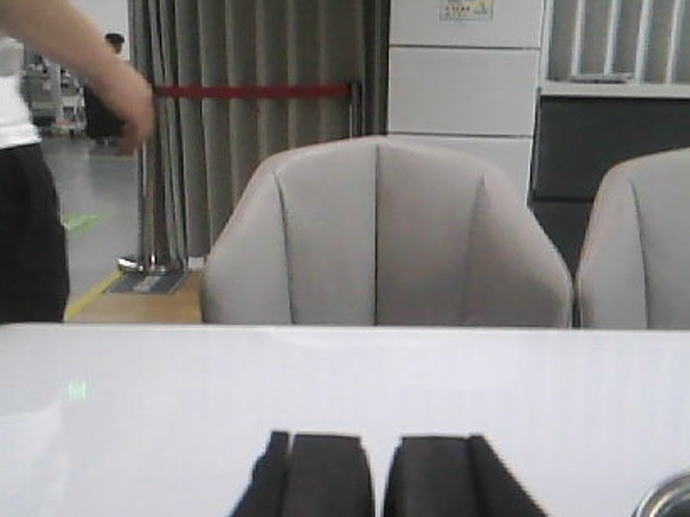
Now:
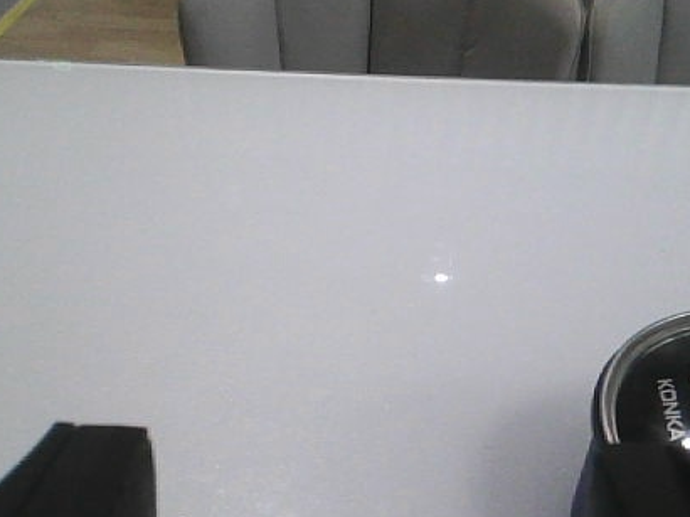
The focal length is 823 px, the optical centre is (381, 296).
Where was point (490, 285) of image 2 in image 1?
hidden
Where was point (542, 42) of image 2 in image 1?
[536, 307]
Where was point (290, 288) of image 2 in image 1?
hidden
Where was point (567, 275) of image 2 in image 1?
[584, 481]
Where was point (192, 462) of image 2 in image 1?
out of view
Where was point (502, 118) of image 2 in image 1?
[504, 358]
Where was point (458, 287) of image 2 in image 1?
hidden
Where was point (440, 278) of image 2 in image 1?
hidden
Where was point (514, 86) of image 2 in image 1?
[513, 334]
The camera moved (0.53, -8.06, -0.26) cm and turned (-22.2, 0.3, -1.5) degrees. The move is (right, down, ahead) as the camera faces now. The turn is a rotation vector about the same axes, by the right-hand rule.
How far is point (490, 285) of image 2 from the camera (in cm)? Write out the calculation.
Same point in image 1: hidden, so can't triangulate
Depth by eye ~ 57.4 cm
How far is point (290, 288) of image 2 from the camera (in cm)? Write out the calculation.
Same point in image 1: hidden, so can't triangulate
Depth by eye ~ 55.9 cm
